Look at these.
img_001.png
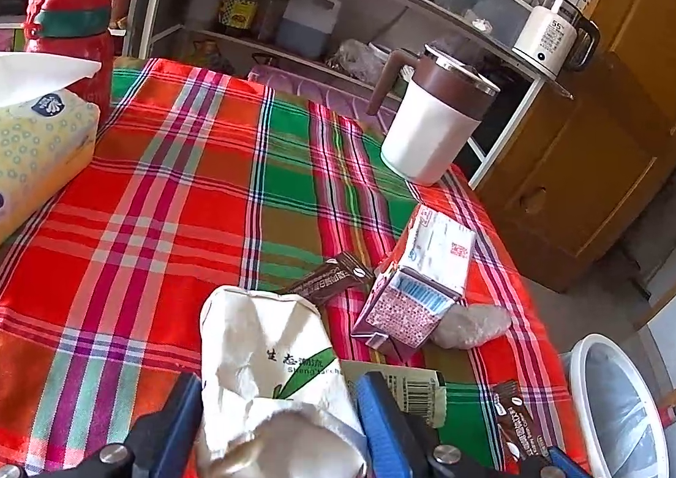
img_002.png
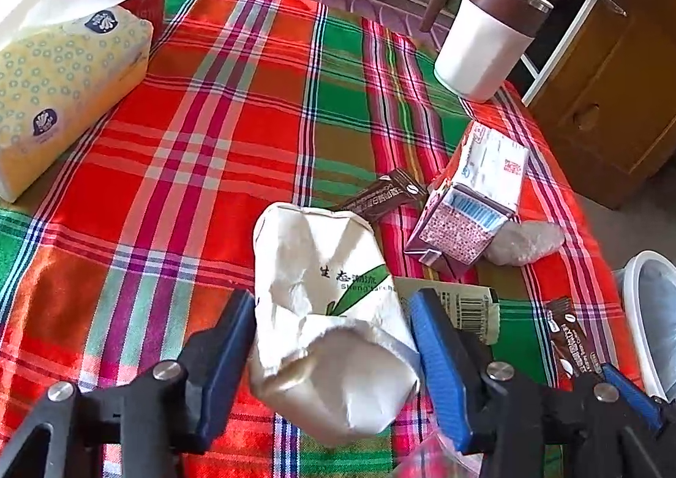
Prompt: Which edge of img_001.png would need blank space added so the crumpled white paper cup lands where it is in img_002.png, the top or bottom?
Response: bottom

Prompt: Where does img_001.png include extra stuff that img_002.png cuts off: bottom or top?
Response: top

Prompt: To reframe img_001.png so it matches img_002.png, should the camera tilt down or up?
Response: down

